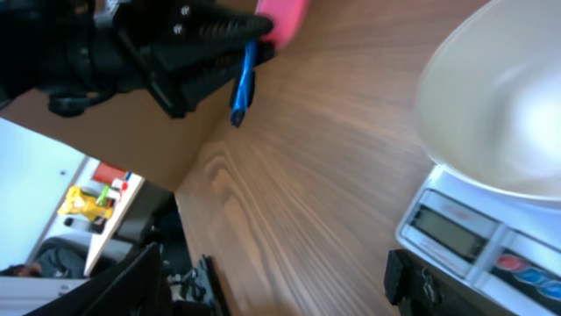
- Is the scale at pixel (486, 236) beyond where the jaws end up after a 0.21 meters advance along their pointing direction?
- no
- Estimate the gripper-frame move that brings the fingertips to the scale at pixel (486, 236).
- 0.165 meters right, 0.079 meters down and 0.107 meters forward
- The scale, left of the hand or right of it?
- right
